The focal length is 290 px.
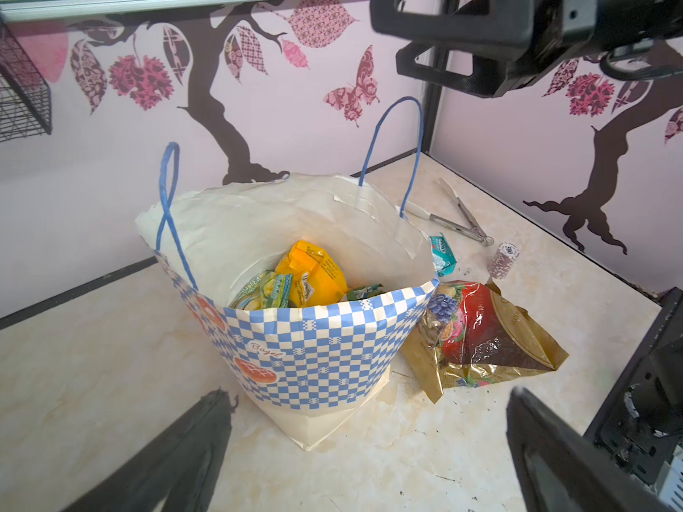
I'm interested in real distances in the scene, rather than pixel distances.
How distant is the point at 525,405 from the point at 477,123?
0.901m

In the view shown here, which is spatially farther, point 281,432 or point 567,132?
point 567,132

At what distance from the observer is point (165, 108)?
53.8cm

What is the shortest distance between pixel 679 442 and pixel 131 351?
0.861 m

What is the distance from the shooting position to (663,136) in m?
0.496

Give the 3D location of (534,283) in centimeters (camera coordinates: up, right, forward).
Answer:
(-5.6, 41.9, 59.0)

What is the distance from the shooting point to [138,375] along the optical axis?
49.3 cm

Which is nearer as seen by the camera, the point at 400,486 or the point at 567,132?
the point at 400,486

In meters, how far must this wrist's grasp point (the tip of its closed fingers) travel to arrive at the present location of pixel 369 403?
0.397

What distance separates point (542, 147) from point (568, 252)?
259 mm

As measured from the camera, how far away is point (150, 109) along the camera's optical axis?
52.6cm

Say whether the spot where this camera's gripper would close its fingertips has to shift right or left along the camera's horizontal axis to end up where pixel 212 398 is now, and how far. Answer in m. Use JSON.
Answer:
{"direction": "left", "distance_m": 0.047}

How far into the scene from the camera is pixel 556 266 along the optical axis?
2.025ft

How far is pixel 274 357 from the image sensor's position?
0.273m

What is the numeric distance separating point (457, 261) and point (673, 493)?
0.435 metres

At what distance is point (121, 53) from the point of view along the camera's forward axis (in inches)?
18.28

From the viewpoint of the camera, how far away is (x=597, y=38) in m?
0.136

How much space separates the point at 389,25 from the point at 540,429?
174 mm

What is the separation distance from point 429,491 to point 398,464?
4.8 centimetres

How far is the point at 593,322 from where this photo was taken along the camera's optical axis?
529mm

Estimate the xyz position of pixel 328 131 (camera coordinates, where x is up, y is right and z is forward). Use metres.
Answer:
(0.318, -0.031, 0.770)

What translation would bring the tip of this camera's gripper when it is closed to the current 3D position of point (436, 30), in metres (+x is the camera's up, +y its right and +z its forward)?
(0.151, 0.039, 0.037)

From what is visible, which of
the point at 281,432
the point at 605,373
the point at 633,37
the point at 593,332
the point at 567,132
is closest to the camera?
the point at 633,37

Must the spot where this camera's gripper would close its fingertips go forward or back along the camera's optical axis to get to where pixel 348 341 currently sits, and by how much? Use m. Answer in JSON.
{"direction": "forward", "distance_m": 0.177}

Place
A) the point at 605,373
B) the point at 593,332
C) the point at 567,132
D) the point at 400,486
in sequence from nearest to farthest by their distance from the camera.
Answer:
the point at 400,486
the point at 605,373
the point at 593,332
the point at 567,132

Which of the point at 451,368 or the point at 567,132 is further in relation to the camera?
the point at 567,132

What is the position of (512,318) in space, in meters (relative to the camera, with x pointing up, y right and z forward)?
(-0.094, 0.275, 0.442)
